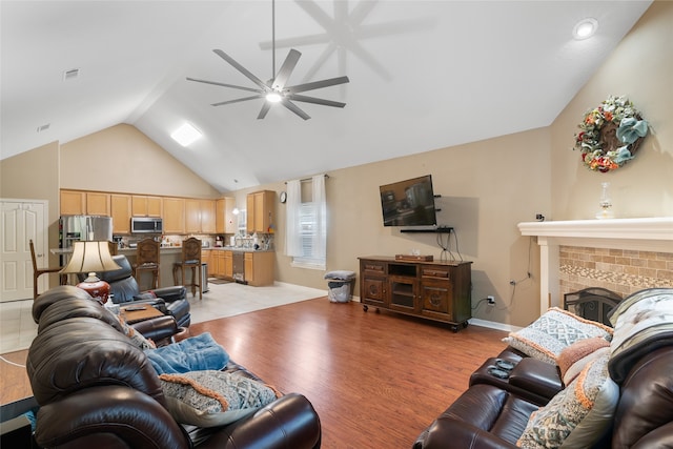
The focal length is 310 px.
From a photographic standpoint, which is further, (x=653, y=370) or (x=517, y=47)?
(x=517, y=47)

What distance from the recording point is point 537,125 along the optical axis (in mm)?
3830

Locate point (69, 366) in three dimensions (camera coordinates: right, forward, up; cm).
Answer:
(-73, 85, -39)

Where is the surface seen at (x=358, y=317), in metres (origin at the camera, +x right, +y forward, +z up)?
(0.33, 4.78, -1.42)

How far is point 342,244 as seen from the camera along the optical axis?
6.25 m

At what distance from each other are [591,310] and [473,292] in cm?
137

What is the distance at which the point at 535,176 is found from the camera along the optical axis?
3.88 m

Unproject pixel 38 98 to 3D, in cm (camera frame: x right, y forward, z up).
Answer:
(-346, 361, 146)

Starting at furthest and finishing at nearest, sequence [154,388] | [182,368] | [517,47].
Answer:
[517,47] → [182,368] → [154,388]

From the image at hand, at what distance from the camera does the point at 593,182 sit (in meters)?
3.25

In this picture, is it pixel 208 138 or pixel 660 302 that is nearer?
pixel 660 302

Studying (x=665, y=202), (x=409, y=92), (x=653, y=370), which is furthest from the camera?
(x=409, y=92)

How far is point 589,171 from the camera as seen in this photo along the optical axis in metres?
3.29

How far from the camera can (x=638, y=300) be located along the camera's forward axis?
142cm

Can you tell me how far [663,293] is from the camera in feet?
4.41

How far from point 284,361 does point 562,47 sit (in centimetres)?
419

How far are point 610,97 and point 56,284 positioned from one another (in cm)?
962

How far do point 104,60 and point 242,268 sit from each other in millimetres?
5110

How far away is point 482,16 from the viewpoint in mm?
2967

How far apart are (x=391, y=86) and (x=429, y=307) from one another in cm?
299

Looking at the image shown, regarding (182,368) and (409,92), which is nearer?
(182,368)

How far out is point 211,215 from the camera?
9406 mm

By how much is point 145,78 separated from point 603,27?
5.70m
